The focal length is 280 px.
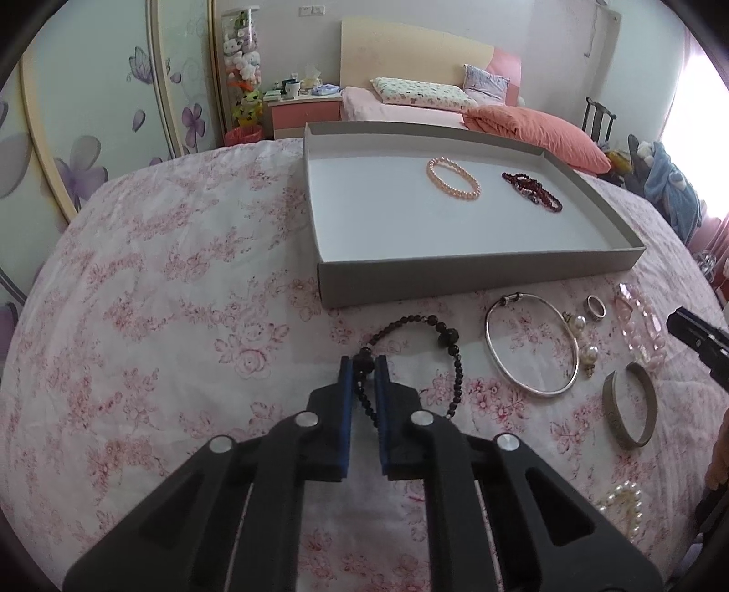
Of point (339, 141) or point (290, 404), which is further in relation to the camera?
point (339, 141)

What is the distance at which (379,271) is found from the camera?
0.418ft

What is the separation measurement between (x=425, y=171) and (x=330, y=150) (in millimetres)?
98

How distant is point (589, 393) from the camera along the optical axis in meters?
0.121

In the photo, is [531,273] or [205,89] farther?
[205,89]

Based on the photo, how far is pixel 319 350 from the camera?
13.2 centimetres

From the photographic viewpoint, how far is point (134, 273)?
0.153 metres

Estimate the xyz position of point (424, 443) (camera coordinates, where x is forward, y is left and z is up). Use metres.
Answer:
(0.069, -0.017, -0.041)

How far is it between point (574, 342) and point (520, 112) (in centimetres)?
134.9

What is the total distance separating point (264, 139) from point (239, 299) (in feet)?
6.297

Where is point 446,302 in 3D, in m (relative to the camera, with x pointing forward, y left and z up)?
(0.155, -0.047, -0.003)

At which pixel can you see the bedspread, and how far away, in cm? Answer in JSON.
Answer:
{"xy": [182, 295], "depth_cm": 14.5}

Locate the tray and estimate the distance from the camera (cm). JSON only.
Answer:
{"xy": [478, 277], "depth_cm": 14.7}

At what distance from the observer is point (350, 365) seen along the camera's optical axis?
11.3 centimetres

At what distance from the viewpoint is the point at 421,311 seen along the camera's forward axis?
0.150m

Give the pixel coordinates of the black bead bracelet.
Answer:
(449,346)

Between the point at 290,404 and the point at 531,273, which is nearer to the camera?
the point at 290,404

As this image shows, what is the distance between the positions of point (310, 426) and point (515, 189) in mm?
293

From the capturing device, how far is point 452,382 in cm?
12.6

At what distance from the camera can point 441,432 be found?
69 mm
